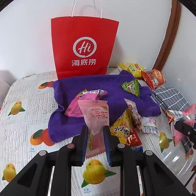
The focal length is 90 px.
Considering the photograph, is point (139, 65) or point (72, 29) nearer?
point (72, 29)

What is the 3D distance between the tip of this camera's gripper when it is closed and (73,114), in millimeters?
142

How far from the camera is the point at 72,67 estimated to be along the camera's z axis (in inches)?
13.66

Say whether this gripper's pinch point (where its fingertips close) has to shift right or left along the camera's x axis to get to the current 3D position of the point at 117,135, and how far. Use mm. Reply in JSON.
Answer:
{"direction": "right", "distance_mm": 51}

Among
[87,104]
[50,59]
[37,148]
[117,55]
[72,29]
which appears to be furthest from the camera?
[117,55]

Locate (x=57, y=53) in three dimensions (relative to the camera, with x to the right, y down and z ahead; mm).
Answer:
(-142, -162, 279)

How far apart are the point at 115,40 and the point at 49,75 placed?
387mm

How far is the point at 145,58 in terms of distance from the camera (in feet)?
1.822

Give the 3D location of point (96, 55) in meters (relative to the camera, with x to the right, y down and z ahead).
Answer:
(-0.003, -0.166, 0.333)

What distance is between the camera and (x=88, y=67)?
371 mm

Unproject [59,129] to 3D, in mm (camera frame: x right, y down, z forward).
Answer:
(-92, 73, 196)

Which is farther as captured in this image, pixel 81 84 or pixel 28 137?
pixel 81 84

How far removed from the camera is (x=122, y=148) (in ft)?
0.227

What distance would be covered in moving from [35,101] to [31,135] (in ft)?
0.451

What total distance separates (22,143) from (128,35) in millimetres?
651

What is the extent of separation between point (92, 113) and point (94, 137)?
1.16 inches

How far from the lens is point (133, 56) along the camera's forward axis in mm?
527

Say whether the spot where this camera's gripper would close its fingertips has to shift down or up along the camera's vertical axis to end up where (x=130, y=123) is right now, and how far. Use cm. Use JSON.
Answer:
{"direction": "down", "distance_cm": 2.3}

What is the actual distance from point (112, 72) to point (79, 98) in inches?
11.16

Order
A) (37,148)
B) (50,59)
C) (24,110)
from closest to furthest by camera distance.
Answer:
1. (37,148)
2. (24,110)
3. (50,59)

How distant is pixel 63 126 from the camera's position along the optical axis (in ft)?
0.661

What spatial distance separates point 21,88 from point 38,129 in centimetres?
25.1

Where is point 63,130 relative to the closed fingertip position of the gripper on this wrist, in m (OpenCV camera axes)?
(-0.077, 0.031, 0.071)

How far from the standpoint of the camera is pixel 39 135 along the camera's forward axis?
204 mm

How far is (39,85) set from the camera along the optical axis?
35.1 centimetres

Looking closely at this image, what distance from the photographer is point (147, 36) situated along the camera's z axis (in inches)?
16.66

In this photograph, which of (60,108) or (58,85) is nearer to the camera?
(60,108)
